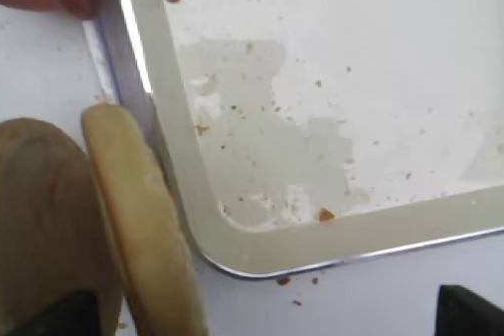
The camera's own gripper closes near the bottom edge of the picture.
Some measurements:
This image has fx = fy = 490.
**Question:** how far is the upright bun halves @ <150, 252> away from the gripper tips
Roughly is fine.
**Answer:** 3 centimeters

